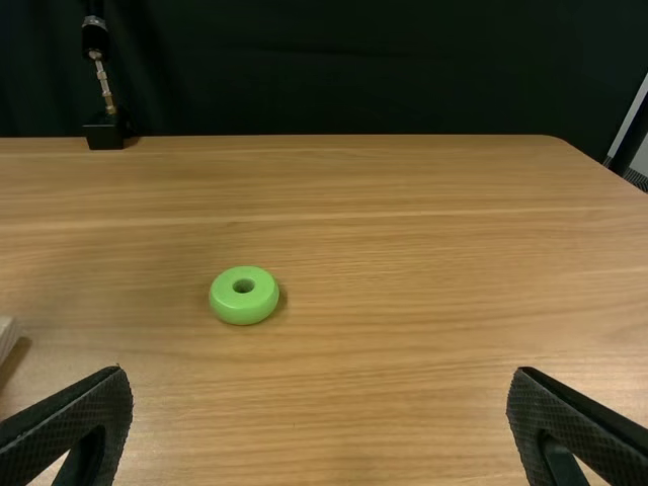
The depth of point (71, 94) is 0.640 m.
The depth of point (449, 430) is 0.235 m.
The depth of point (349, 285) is 0.336 m.
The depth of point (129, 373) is 0.260 m.
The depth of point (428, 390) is 0.257 m.
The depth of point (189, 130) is 0.702 m.
